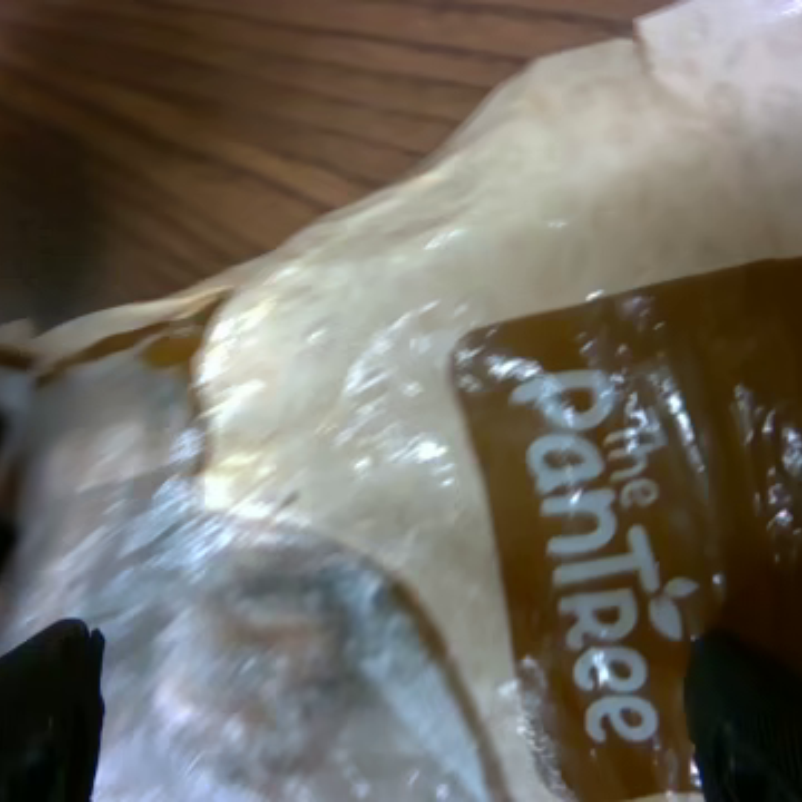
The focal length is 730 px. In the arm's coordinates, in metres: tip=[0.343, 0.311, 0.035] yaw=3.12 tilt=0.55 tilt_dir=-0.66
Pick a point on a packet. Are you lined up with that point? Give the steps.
Packet: pixel (515, 437)
Spot straight below the gripper: (467, 609)
Error right in the picture ≈ 0.005 m
Error up in the picture ≈ 0.027 m
Picture right, in the arm's axes = (cos(yaw), sin(yaw)) = (cos(3.12), sin(3.12)) = (-1.000, 0.022)
Picture up, in the arm's axes = (-sin(yaw), cos(yaw)) = (-0.022, -1.000)
Move = error right × picture right + error up × picture up = 0.005 × (-1.000, 0.022) + 0.027 × (-0.022, -1.000) = (-0.006, -0.027) m
New position = tip + move = (0.343, 0.311) + (-0.006, -0.027) = (0.337, 0.284) m
Distance to move = √((-0.006)² + (-0.027)²) = 0.028 m
Lined up (within 0.02 m)? 0.028 ≥ 0.02, so no
